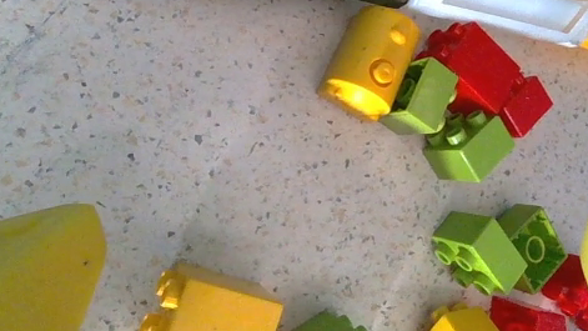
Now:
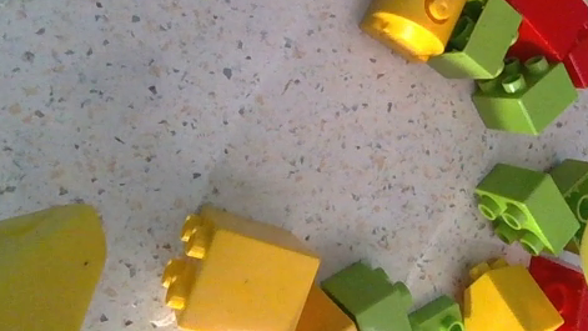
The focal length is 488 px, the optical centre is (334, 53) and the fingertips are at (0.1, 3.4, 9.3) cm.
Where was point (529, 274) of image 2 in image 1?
[488, 315]
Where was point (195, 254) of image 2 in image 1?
[168, 304]
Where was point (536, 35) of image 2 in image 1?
[472, 92]
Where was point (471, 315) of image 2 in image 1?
out of view
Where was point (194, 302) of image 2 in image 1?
out of view
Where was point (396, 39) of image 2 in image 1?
[348, 102]
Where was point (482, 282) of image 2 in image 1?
[441, 325]
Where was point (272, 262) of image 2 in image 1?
[239, 309]
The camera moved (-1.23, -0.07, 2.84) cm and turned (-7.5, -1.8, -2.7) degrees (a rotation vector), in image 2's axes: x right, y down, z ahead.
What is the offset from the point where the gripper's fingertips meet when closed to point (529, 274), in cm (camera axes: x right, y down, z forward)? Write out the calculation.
In image 1: (488, 315)
Lens distortion: small
Corrected for the turn = (488, 315) rotated by (7.5, 1.8, 2.7) degrees = (485, 247)
Shift in x = 485 - 529 = -44 px
Pixels from centre = 485 - 334 = 151 px
Depth = (focal length * move right - pixels from centre * move ahead) / shift = (488 * (-1.23) - 151 * 2.84) / (-44) = (-600.24 - 428.84) / (-44) = -1029.08 / (-44) = 23.4 cm
Right of the camera ~ 9.5 cm
Down from the camera ~ 10.7 cm
Offset = (right, down, depth) - fingertips = (9.5, 10.7, 23.4) - (0.1, 3.4, 9.3) = (9.4, 7.3, 14.1) cm
If I closed now, would that point be between the fingertips? no
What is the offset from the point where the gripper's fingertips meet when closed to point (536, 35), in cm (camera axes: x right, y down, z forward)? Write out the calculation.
In image 1: (472, 92)
Lens distortion: small
Corrected for the turn = (472, 92) rotated by (7.5, 1.8, 2.7) degrees = (488, 35)
Shift in x = 488 - 536 = -48 px
Pixels from centre = 488 - 334 = 154 px
Depth = (focal length * move right - pixels from centre * move ahead) / shift = (488 * (-1.23) - 154 * 2.84) / (-48) = (-600.24 - 437.36) / (-48) = -1037.6 / (-48) = 21.6 cm
Right of the camera = (x - centre x) * depth / focal length = (536 - 334) * 21.6 / 488 = 8.9 cm
Down from the camera = (y - centre y) * depth / focal length = (35 - 53) * 21.6 / 488 = -0.8 cm
Offset = (right, down, depth) - fingertips = (8.9, -0.8, 21.6) - (0.1, 3.4, 9.3) = (8.8, -4.2, 12.3) cm
If I closed now, would that point be between the fingertips? no
